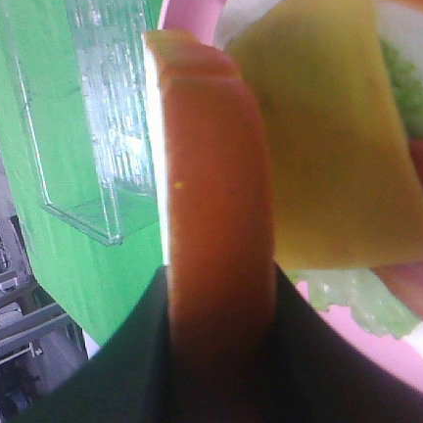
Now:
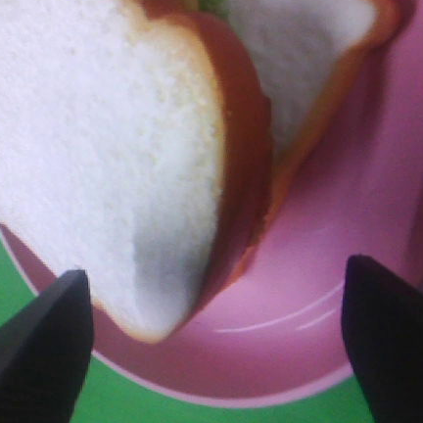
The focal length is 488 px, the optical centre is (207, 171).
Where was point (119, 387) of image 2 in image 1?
out of view
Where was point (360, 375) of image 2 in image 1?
on the gripper
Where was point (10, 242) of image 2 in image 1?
hidden
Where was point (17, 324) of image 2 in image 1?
on the gripper
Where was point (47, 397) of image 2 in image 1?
on the gripper
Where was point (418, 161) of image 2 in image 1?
out of view
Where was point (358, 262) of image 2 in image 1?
on the gripper
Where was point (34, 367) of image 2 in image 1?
on the gripper
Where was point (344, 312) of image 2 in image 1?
on the gripper
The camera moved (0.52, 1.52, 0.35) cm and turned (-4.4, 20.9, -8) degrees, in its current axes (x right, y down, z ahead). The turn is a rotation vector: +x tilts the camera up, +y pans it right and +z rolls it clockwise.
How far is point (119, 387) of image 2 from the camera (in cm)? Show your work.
Same point in image 1: out of view, so can't triangulate
Depth ~ 25.7 cm
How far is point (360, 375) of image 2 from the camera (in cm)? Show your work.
Same point in image 1: it moves with the camera, so can't triangulate
Depth ~ 10.9 cm
